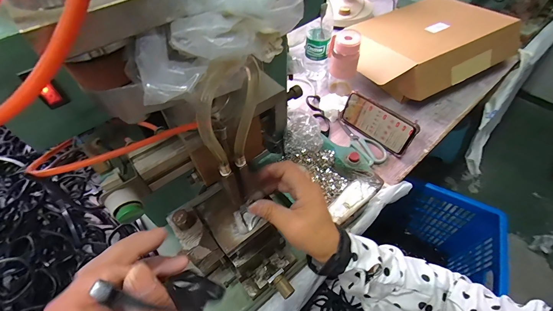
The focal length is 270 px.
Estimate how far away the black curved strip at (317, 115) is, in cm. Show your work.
Edge pixels: (309, 95), (329, 135)
Physical span across the view ≈ 11.0 cm
Apparent span = √((329 − 309)² + (135 − 95)²) = 45 px
Distance = focal length × physical span / apparent span = 270 × 11.0 / 45 = 66.0 cm
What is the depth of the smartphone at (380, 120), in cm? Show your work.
Edge pixels: (344, 107), (411, 142)
Physical span across the view ≈ 16.6 cm
Apparent span = √((411 − 344)² + (142 − 107)²) = 76 px
Distance = focal length × physical span / apparent span = 270 × 16.6 / 76 = 59.0 cm
